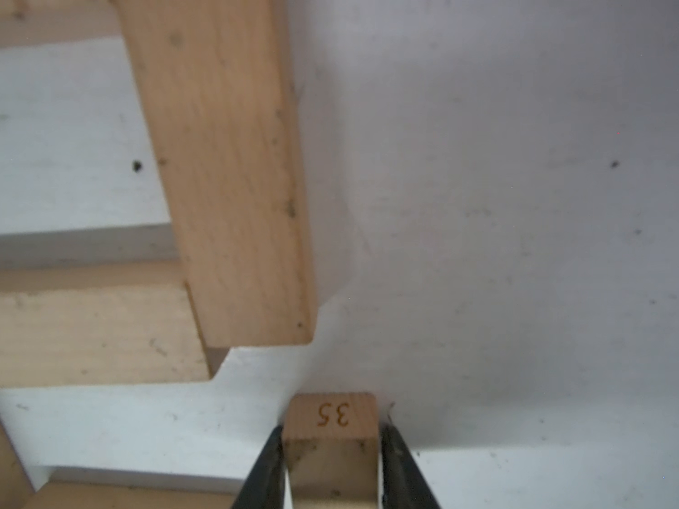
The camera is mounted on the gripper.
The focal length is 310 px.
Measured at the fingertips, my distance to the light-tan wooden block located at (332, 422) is 0.02 meters.
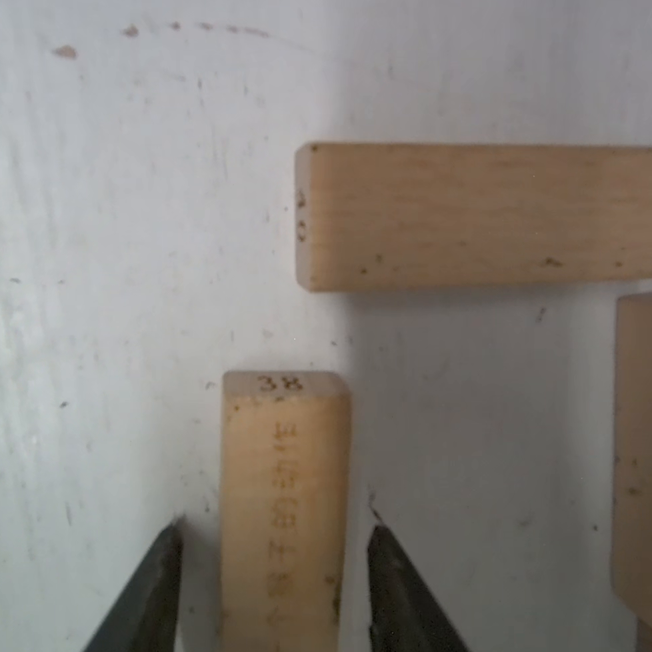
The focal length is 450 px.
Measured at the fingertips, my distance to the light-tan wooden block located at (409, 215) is 0.07 meters.
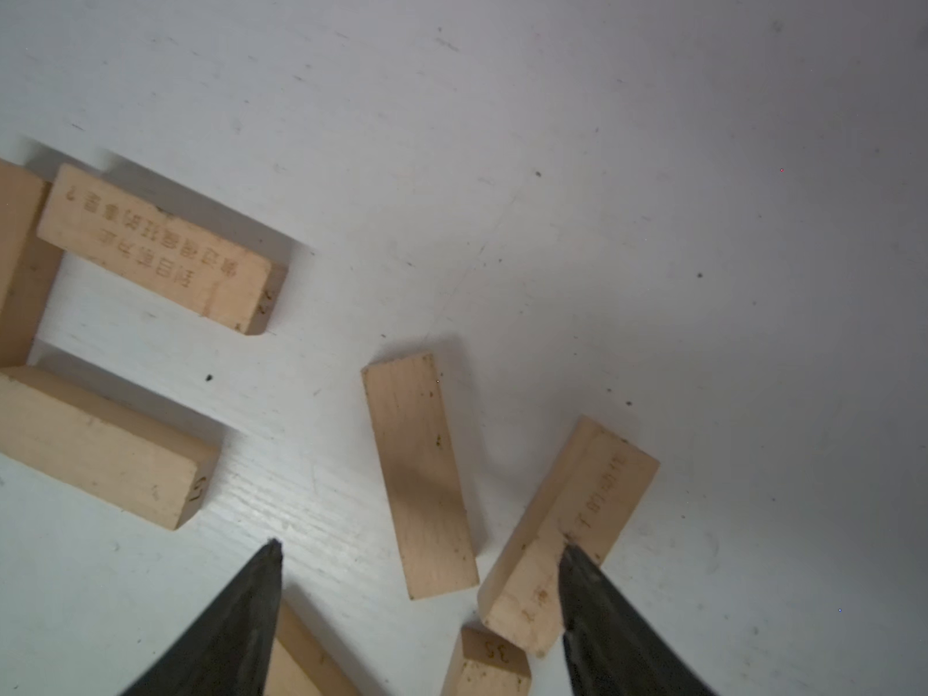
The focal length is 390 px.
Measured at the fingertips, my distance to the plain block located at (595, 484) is 0.07 meters.
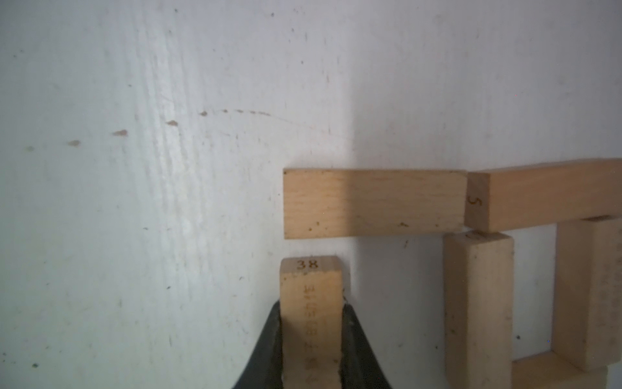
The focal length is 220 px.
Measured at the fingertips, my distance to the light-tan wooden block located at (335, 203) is 0.05 meters.
